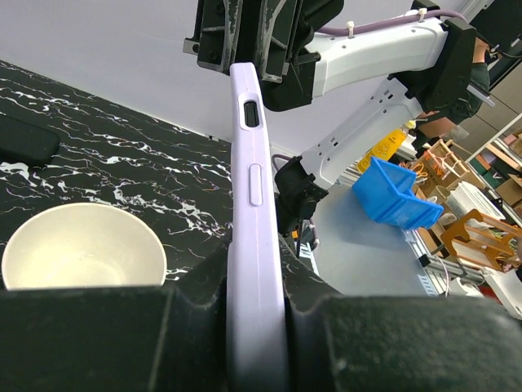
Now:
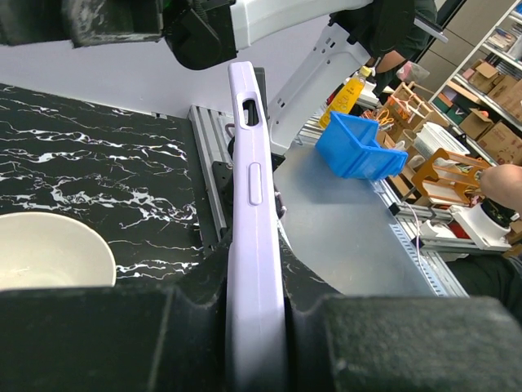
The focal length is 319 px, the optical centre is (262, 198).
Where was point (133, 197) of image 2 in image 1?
[182, 207]
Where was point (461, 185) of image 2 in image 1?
[493, 250]
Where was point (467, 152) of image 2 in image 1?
[503, 217]
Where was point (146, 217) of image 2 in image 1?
[191, 228]
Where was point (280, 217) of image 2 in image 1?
[313, 249]
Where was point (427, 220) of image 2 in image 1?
[457, 278]
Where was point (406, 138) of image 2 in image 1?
[439, 194]
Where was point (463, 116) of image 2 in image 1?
[501, 181]
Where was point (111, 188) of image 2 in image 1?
[164, 196]
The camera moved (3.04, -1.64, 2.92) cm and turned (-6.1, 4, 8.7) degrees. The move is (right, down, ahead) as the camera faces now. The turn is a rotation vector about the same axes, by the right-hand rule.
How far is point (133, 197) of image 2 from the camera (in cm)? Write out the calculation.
In image 1: (182, 207)
Lens distortion: small
Without the rotation = (182, 207) rotated by (6.1, -4, -8.7) degrees = (158, 187)
Disparity in x = 158 - 133 = 25 px
Pixels from centre = 158 - 262 = -104 px
Depth = (focal length * move right - pixels from centre * move ahead) / disparity = (319 * 3.04 - (-104) * 2.92) / 25 = (969.76 - (-303.68)) / 25 = 1273.44 / 25 = 50.9 cm
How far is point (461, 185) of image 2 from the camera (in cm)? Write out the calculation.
In image 1: (493, 250)
Lens distortion: small
Without the rotation = (493, 250) rotated by (6.1, -4, -8.7) degrees = (462, 182)
Disparity in y = 182 - 185 = -3 px, too small to triangulate
Estimated depth: about 258.1 cm
